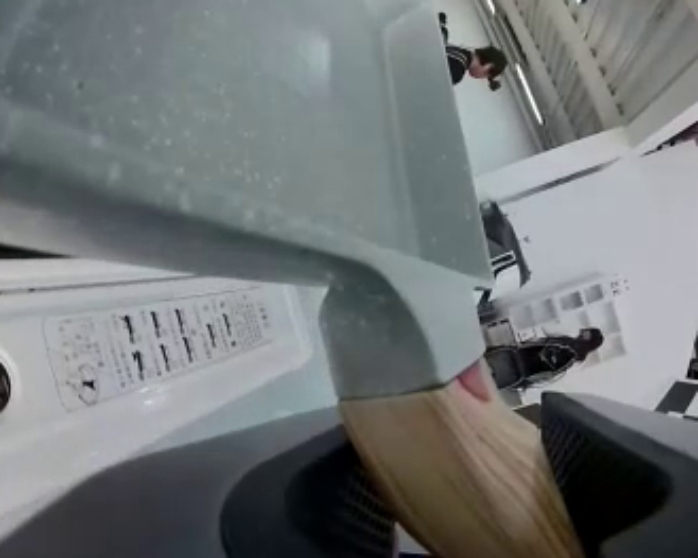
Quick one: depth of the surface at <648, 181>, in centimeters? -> Around 236.8 cm
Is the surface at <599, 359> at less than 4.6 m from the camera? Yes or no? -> Yes
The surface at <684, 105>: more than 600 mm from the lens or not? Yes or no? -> Yes
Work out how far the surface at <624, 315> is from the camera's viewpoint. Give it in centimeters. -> Around 263.9 cm
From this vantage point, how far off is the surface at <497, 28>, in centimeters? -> Around 385.8 cm
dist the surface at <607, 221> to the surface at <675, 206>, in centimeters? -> Around 92.1 cm
